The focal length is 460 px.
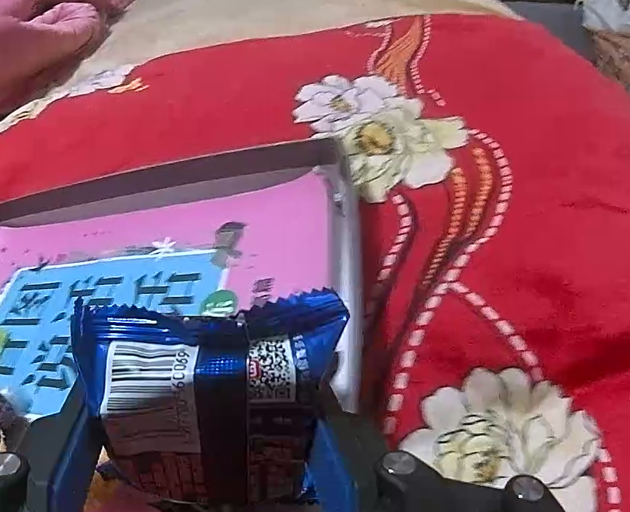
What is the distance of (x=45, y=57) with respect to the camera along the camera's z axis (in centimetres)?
73.9

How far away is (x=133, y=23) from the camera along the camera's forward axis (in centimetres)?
103.6

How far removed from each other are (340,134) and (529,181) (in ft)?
0.491

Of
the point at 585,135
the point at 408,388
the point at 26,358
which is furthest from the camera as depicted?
the point at 585,135

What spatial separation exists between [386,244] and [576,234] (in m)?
0.099

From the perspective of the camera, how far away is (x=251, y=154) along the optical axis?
27.4cm

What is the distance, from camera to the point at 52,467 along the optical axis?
0.214 feet

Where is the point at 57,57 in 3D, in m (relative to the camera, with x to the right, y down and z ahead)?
(-0.523, -0.432, 0.784)

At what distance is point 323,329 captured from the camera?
0.331 ft

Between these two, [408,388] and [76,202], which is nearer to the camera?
[408,388]

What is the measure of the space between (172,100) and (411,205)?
0.321 metres

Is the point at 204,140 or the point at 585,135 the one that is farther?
the point at 204,140

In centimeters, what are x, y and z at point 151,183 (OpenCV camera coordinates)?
(-10.9, -5.0, 29.0)

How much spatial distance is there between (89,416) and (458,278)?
0.515 ft

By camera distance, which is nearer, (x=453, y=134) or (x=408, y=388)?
(x=408, y=388)

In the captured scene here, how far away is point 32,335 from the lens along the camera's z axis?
0.224 metres

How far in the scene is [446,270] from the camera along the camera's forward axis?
19.7 centimetres

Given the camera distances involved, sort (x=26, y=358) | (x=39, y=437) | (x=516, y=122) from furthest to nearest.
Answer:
(x=516, y=122) → (x=26, y=358) → (x=39, y=437)

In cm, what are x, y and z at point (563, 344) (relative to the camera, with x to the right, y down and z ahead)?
(10.8, 3.6, 17.1)

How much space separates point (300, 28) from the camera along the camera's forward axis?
60.5 centimetres

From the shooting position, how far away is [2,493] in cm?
5.4

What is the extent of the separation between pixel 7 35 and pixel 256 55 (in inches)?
20.73

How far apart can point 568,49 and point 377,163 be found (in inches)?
11.49
